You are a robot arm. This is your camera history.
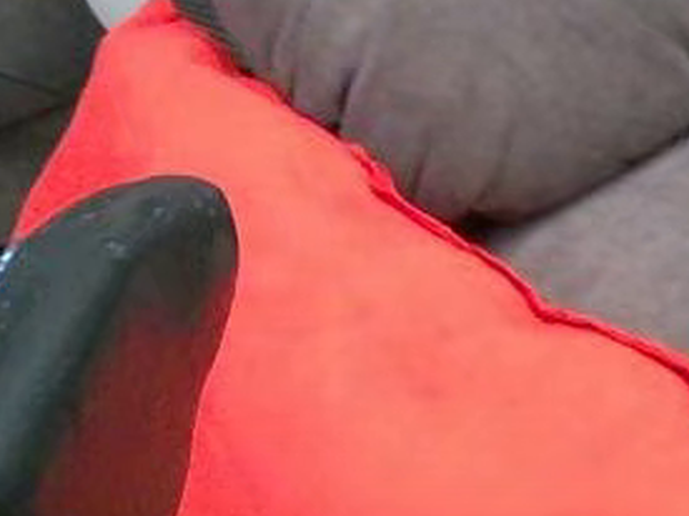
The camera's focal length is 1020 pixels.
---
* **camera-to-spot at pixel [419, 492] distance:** 9 inches
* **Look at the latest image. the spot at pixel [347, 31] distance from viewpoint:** 14 inches
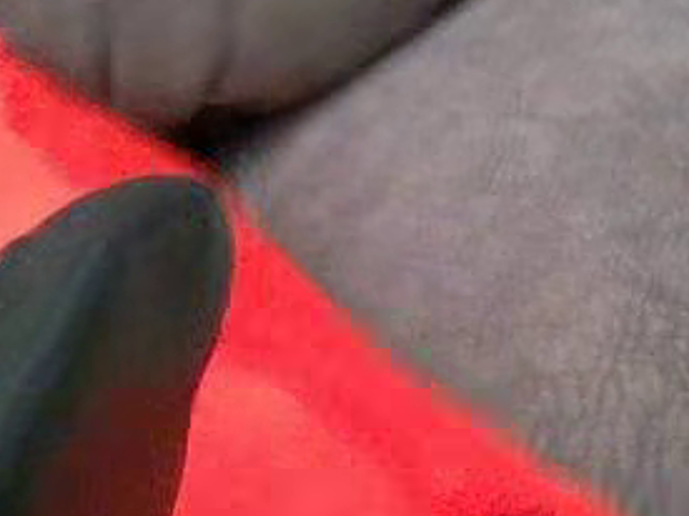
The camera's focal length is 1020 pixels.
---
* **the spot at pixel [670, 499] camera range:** 7 inches
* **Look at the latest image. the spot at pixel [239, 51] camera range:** 10 inches
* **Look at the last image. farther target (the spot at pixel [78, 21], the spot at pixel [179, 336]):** the spot at pixel [78, 21]
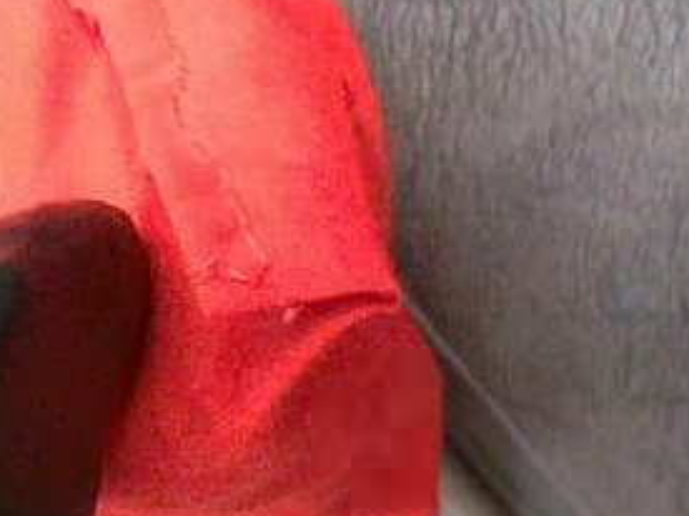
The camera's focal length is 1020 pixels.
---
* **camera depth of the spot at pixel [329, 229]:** 4 inches
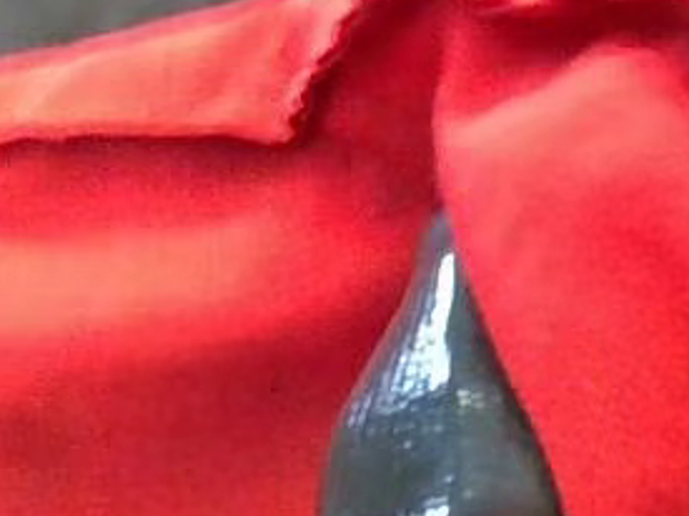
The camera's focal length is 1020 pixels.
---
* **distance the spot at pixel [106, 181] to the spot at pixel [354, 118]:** 1 inch
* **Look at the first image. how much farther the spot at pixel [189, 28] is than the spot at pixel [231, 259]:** 14 inches
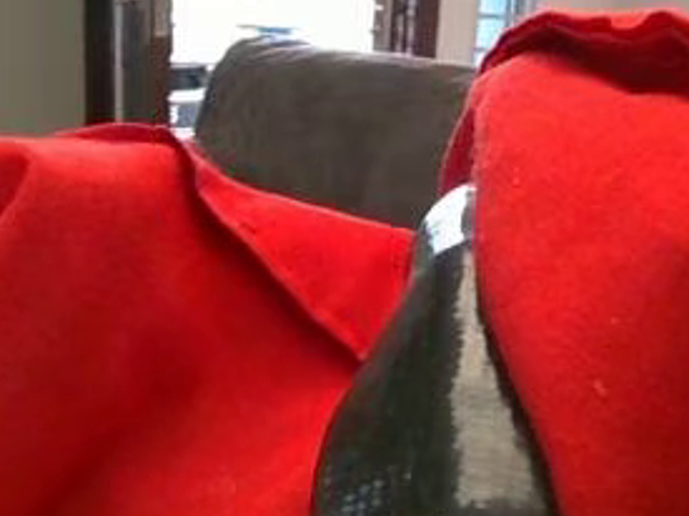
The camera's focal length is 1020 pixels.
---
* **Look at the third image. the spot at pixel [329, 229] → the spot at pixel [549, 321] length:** 2 inches
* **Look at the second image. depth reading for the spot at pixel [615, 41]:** 9 inches
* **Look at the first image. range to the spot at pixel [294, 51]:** 15 inches
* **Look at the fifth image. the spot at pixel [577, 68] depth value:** 3 inches
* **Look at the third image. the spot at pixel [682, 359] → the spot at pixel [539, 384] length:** 1 inch
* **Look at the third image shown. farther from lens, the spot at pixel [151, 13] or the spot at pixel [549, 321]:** the spot at pixel [549, 321]
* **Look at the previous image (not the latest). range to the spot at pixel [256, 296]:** 4 inches
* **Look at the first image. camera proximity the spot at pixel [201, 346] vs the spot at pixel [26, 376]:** the spot at pixel [26, 376]
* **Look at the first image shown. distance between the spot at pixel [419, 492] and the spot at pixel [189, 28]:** 11 inches
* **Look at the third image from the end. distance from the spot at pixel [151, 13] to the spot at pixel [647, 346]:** 3 inches
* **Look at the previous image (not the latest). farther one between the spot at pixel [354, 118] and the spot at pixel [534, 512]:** the spot at pixel [354, 118]
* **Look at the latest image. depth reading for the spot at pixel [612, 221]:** 3 inches
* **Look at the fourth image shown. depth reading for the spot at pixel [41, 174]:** 4 inches
